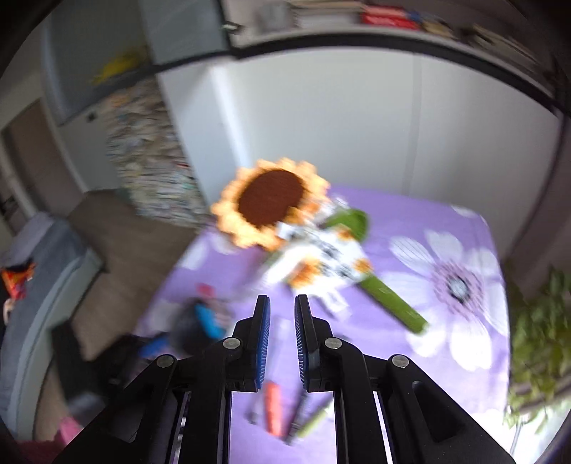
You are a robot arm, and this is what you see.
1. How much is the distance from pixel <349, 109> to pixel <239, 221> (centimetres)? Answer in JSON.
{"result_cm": 43.1}
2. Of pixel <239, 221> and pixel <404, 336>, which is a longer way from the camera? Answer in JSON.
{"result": "pixel <239, 221>"}
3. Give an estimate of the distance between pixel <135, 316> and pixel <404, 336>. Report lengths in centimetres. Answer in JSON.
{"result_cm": 117.5}
